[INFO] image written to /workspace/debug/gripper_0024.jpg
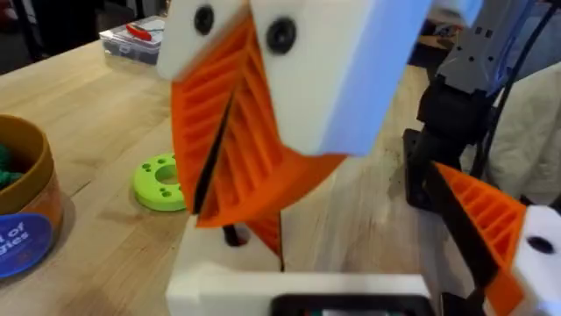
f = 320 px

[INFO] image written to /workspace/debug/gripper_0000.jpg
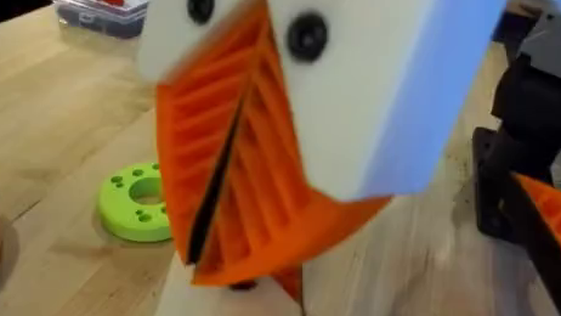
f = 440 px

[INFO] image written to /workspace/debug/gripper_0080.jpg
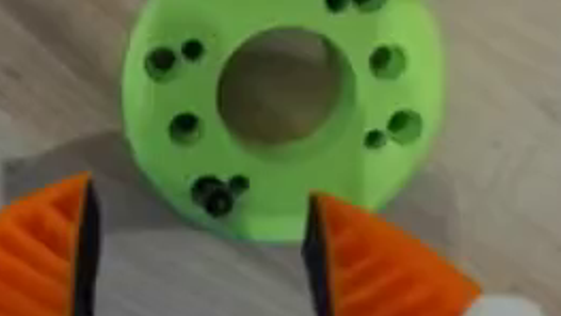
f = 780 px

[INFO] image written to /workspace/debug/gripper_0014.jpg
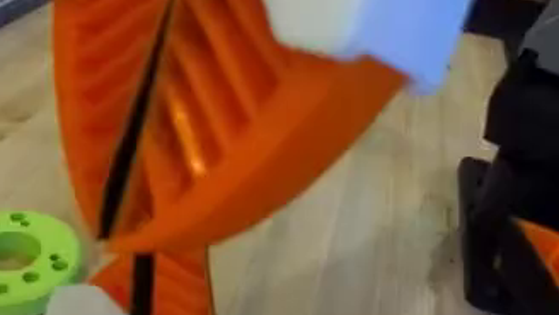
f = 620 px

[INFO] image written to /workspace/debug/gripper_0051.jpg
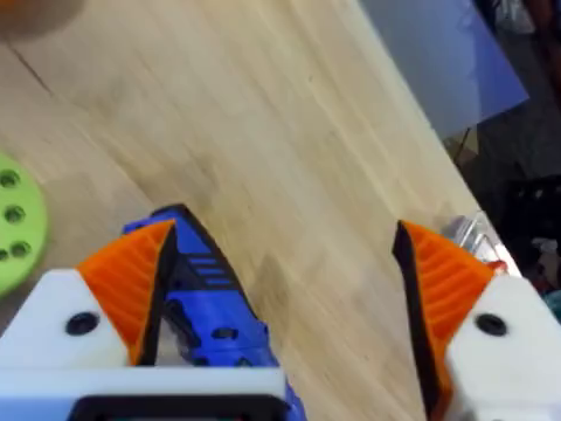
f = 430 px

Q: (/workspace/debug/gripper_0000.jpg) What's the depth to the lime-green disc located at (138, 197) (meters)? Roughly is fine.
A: Roughly 0.40 m from the viewpoint.
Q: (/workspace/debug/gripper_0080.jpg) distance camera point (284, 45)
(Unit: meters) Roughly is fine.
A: Close to 0.23 m.
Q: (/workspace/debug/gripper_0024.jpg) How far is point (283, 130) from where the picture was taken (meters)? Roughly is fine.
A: Estimated at 0.10 m.
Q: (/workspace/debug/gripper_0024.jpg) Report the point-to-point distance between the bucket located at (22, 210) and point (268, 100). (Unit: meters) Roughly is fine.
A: Around 0.24 m, point to point.
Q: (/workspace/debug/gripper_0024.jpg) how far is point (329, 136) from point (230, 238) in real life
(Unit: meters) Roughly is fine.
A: Just about 0.07 m.
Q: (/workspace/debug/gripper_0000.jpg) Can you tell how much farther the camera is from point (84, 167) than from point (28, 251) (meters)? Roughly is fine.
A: Estimated 0.09 m.
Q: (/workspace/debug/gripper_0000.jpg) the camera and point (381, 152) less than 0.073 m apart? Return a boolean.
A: False
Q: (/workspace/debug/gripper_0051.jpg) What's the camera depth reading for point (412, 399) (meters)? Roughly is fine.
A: About 0.42 m.
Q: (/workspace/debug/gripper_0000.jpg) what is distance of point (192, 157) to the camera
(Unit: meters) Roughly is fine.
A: Somewhere near 0.15 m.
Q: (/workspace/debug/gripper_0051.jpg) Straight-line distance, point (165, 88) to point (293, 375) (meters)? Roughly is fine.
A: About 0.24 m.
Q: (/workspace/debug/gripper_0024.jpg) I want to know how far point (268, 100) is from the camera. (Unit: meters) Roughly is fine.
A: 0.11 m.
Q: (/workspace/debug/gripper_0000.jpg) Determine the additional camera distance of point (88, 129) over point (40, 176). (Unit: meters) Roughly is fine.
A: Estimated 0.07 m.
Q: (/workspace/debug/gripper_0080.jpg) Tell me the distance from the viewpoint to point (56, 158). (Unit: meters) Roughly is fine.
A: 0.23 m.
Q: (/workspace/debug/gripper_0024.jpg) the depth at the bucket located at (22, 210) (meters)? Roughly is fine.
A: Roughly 0.25 m.
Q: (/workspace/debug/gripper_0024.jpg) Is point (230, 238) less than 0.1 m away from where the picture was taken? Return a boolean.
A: False
